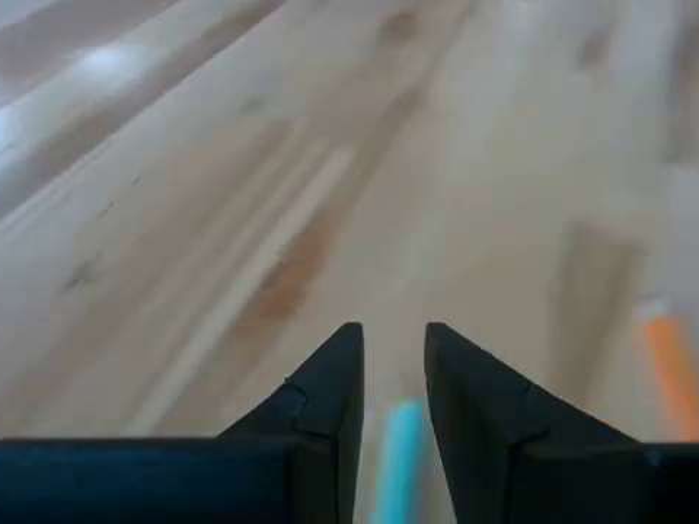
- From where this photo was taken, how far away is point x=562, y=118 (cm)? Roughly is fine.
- 24 centimetres.
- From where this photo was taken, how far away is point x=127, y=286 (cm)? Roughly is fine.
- 15 centimetres.
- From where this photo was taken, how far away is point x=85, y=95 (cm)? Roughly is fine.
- 20 centimetres.
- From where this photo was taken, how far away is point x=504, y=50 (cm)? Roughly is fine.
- 27 centimetres.
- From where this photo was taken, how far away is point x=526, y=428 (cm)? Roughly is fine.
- 6 centimetres.
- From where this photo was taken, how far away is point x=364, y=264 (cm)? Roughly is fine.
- 17 centimetres.
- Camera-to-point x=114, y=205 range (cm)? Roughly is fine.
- 17 centimetres.
